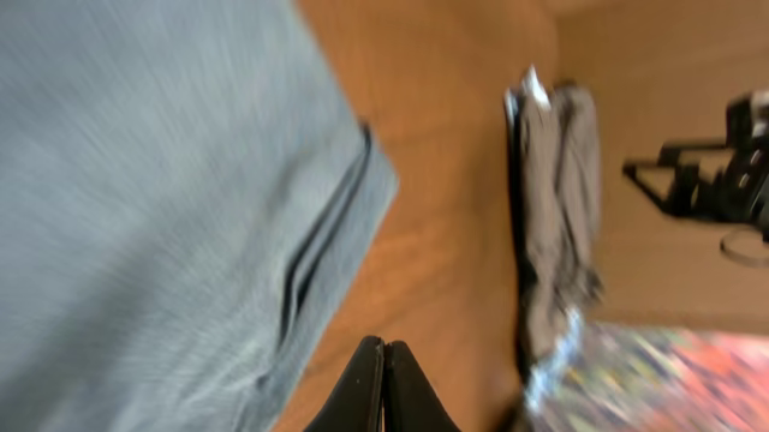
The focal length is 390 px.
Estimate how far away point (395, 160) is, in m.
0.378
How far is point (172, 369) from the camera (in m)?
0.208
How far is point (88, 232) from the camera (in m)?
0.176
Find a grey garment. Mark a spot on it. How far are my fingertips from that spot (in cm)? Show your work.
Where the fingertips would meet: at (381, 355), depth ≈ 9.5 cm
Grey garment: at (567, 125), depth ≈ 83.7 cm
Ahead = object depth - fingertip depth = 83.7 - 9.5 = 74.2 cm
Right of the fingertips ≈ 39.3 cm
Down from the fingertips ≈ -23.2 cm
Distance = sqrt(ahead^2 + right^2 + down^2) = sqrt(74.2^2 + 39.3^2 + (-23.2)^2) = 87.1 cm
